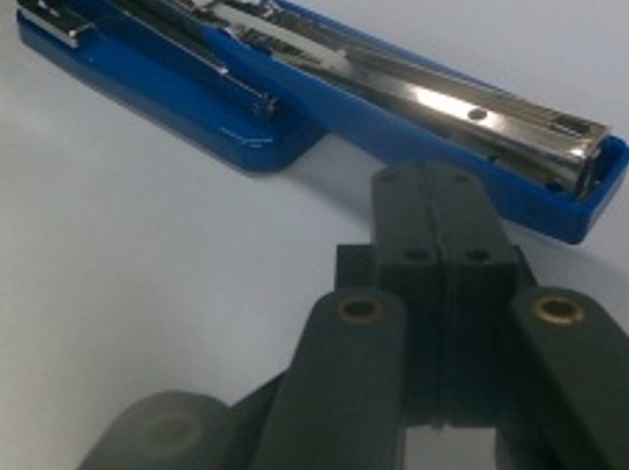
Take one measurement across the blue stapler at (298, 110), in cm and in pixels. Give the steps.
Physical size: about 4.4 cm
Endpoints: (273, 171), (336, 22)
Size in pixels = sqrt((336 - 273)^2 + (171 - 22)^2) = 162 px
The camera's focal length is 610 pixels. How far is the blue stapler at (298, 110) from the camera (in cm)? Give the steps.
Distance = focal length * physical size / size in pixels = 610 * 4.4 / 162 = 16.6 cm
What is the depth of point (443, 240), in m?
0.077
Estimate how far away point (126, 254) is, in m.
0.154
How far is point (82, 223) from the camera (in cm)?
16.2
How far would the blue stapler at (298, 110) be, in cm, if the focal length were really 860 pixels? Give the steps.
Distance = focal length * physical size / size in pixels = 860 * 4.4 / 162 = 23.4 cm
